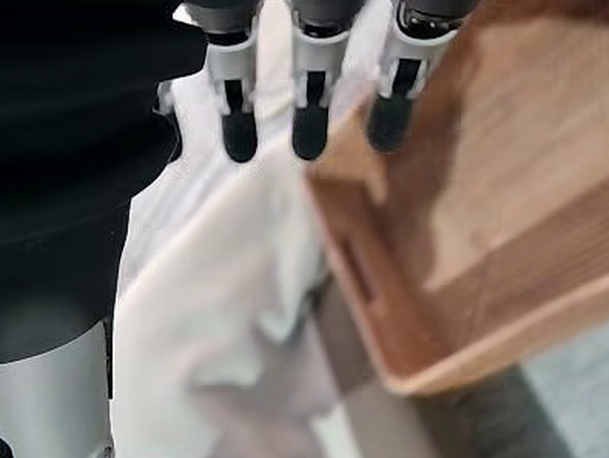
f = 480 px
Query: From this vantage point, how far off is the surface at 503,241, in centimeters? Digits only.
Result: 50.6
